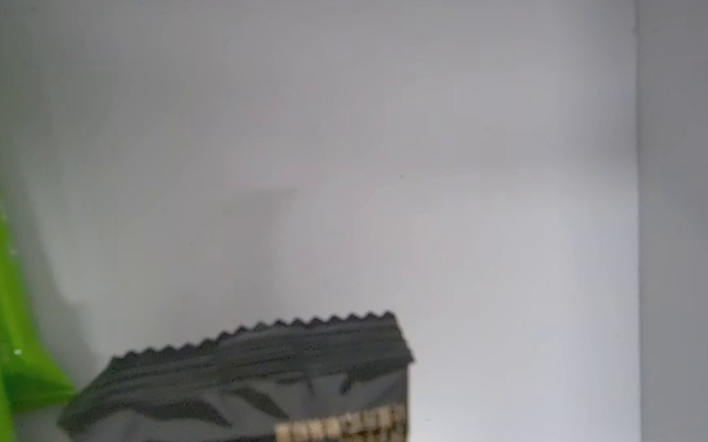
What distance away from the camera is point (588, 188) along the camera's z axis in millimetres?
126

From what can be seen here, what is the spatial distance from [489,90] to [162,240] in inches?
2.76

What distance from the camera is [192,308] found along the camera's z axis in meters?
0.104

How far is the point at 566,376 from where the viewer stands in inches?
5.09

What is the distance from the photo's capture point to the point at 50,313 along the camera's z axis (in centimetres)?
9.6

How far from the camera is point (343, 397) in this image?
0.223 feet

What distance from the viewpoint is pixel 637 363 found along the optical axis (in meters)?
0.135

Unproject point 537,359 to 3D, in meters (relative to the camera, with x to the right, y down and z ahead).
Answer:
(0.037, 0.028, 0.127)

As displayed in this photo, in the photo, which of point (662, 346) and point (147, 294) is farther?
point (662, 346)

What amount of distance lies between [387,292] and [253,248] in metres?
0.029

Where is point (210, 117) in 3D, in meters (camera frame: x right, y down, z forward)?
(-0.028, -0.018, 0.102)

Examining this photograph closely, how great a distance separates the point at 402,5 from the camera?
0.110m

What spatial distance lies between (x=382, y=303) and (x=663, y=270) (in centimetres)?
5.5

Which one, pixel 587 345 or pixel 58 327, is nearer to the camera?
pixel 58 327

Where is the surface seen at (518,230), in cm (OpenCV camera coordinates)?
(3.2, 0.2, 12.2)

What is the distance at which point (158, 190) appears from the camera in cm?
10.1

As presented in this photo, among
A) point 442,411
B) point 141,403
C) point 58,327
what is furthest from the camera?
point 442,411

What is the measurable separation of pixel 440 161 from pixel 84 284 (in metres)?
0.074

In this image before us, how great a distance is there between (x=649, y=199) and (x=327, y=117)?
0.065m

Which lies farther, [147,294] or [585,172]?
[585,172]

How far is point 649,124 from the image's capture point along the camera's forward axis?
0.119 m

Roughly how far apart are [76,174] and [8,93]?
0.019 meters

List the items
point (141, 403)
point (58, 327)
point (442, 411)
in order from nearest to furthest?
point (141, 403) < point (58, 327) < point (442, 411)
